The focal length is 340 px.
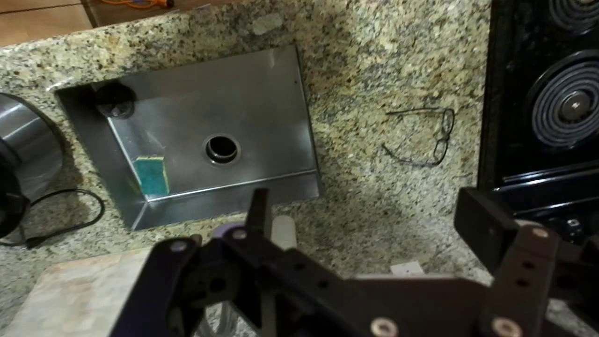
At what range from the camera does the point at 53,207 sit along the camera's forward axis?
847 mm

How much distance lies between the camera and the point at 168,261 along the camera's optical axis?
99 millimetres

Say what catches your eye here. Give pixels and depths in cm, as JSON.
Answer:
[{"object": "black stove", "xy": [498, 93], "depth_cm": 72.1}, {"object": "steel sink", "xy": [243, 98], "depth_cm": 89.9}]

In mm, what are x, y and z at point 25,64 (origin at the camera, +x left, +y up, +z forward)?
(547, 208, 680)

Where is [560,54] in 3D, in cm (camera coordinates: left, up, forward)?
(-50.8, 22.6, 67.4)

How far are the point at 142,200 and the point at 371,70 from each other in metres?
0.735

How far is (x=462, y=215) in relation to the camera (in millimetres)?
156

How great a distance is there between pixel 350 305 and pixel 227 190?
3.160 ft

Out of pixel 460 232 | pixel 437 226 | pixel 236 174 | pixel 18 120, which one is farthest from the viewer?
pixel 236 174

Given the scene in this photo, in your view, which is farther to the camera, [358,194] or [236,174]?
[236,174]

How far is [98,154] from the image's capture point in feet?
2.750

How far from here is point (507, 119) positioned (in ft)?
2.436

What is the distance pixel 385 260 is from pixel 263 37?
0.591 metres

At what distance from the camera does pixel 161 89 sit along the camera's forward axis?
2.865 ft

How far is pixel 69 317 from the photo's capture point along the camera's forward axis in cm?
78.0

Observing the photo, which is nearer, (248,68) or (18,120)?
(18,120)

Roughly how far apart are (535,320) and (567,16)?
78.8 centimetres

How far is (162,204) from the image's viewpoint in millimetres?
1005
